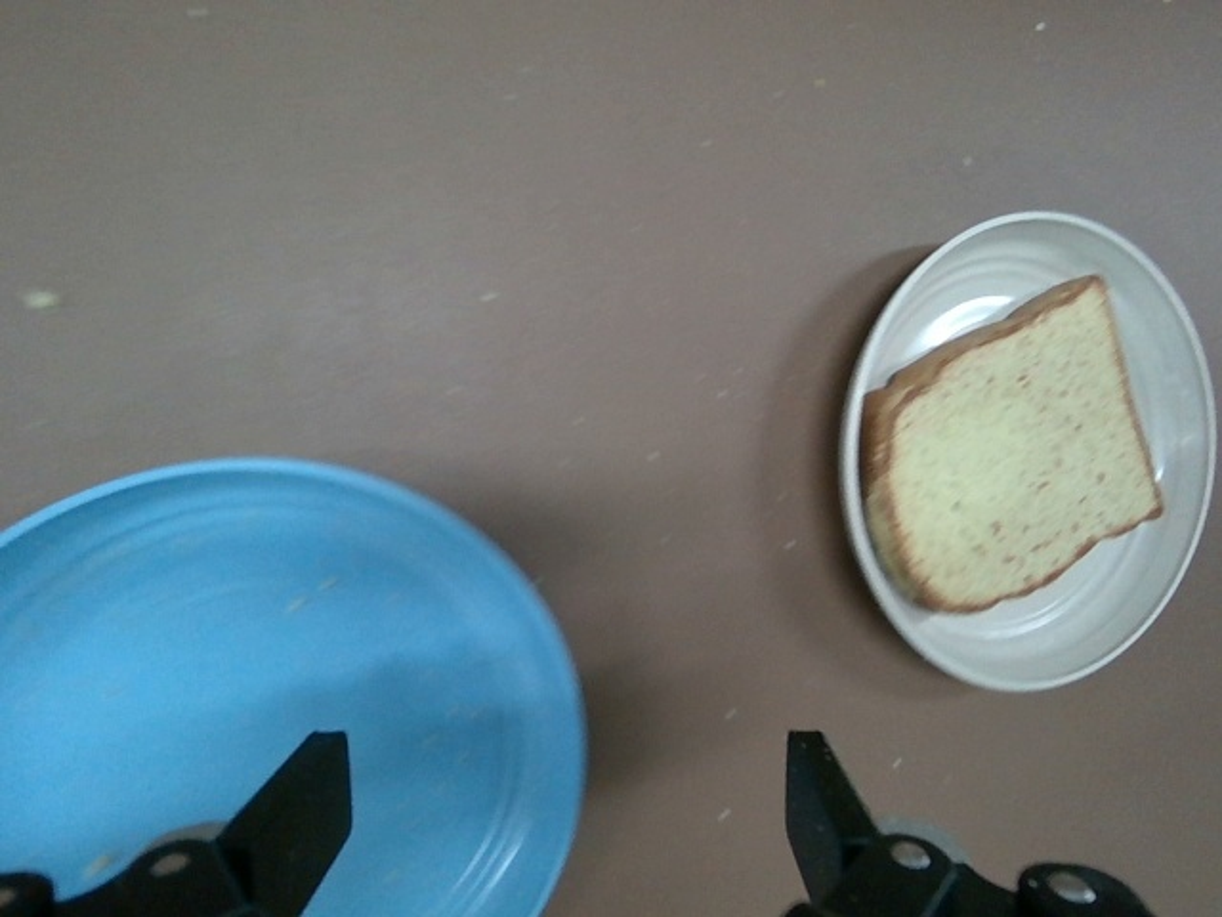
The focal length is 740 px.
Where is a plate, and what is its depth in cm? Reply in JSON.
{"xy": [1045, 639], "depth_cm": 32.3}
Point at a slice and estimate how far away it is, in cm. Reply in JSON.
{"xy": [1003, 444], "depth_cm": 31.1}
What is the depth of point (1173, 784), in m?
0.372
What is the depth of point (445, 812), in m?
0.247
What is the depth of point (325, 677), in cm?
23.5
